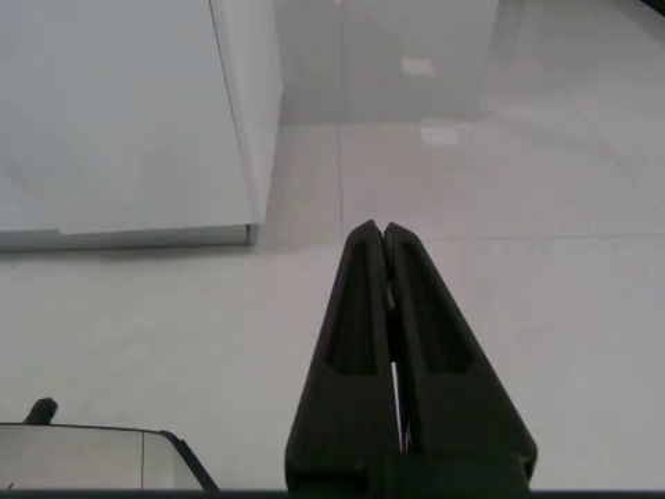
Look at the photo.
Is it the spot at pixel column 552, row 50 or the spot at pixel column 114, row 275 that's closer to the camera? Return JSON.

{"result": "spot at pixel column 114, row 275"}

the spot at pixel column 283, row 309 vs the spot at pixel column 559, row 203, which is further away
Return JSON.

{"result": "spot at pixel column 559, row 203"}

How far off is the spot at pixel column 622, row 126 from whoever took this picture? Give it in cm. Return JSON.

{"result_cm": 128.9}

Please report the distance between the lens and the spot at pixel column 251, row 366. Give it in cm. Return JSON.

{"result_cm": 82.6}

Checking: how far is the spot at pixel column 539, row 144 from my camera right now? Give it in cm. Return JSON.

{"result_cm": 124.3}

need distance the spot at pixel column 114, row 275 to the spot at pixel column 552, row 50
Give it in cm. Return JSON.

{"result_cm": 162.2}

